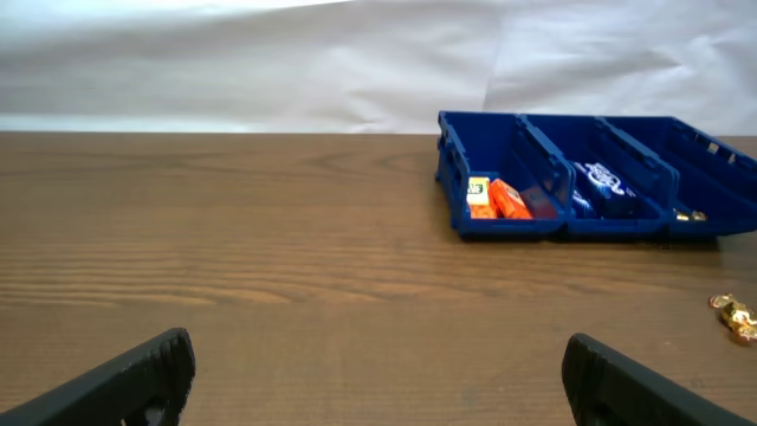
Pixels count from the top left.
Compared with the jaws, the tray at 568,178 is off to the right.
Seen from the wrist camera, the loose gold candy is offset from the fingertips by 27.7 cm to the right.
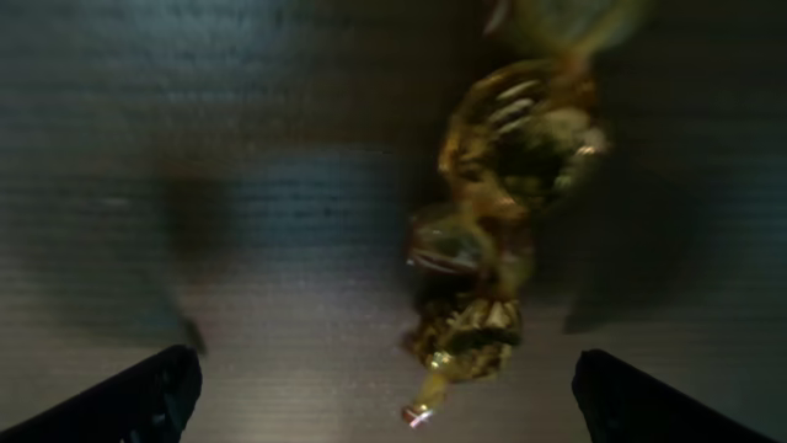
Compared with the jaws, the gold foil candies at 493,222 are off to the right.
